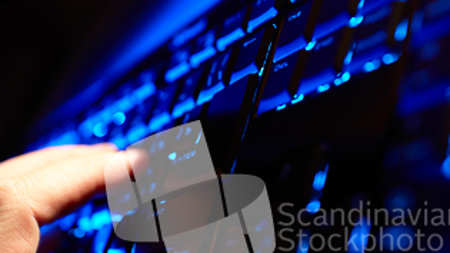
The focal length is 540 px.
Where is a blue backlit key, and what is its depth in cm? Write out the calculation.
Location: (325, 62)
Edges: (302, 93), (347, 29)
Span in the image = √((347 − 302)² + (93 − 29)²) = 78 px
Physical span ≈ 1.4 cm
Distance = focal length × physical span ÷ span in the image = 540 × 1.4 ÷ 78 = 9.7 cm
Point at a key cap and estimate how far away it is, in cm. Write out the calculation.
Location: (377, 35)
Edges: (350, 69), (402, 3)
Span in the image = √((402 − 350)² + (69 − 3)²) = 84 px
Physical span ≈ 1.4 cm
Distance = focal length × physical span ÷ span in the image = 540 × 1.4 ÷ 84 = 9.0 cm
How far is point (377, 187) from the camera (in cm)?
7.9
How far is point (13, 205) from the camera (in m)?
0.110
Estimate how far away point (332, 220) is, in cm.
8.0
